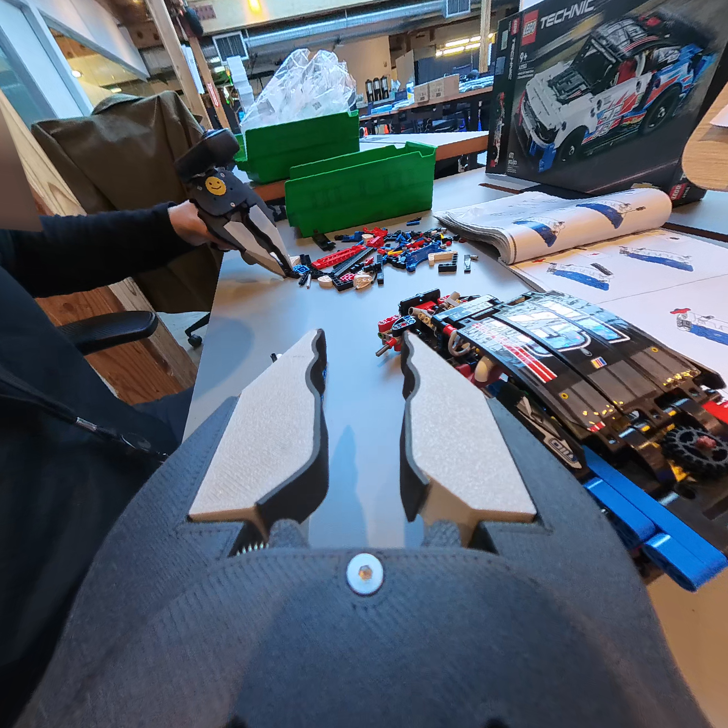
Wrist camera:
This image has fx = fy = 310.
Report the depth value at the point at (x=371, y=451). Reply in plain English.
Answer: Roughly 8.2 inches.
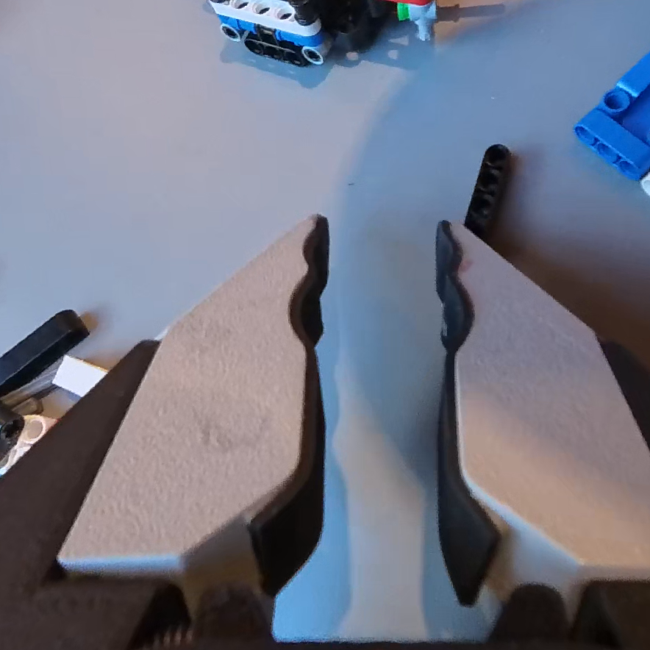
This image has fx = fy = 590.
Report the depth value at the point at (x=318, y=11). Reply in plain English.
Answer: Roughly 6.7 inches.
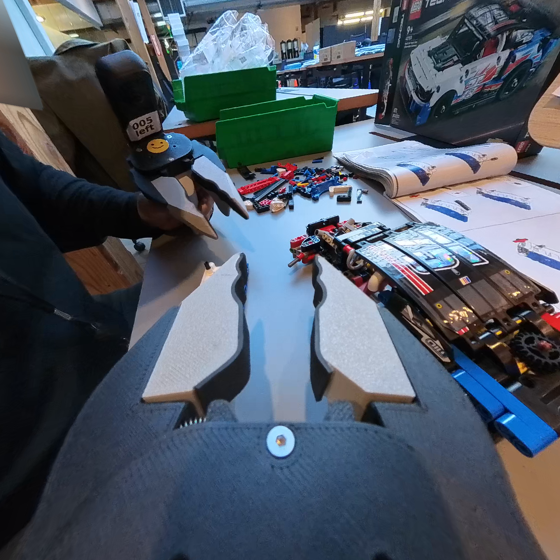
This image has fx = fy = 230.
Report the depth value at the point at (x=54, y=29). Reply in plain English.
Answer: Roughly 158.4 inches.
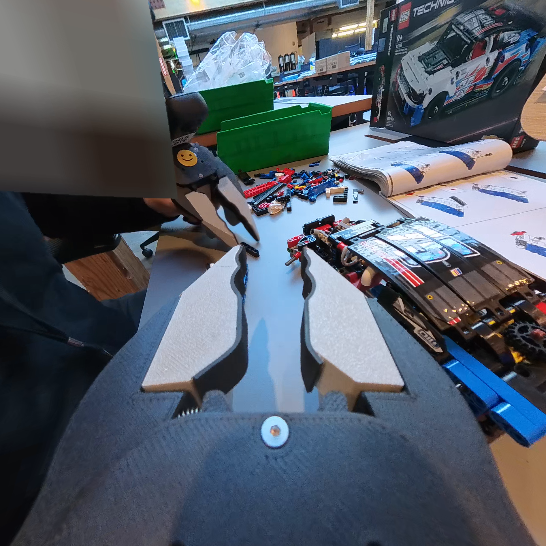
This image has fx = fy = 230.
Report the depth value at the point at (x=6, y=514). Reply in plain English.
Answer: Roughly 6.8 inches.
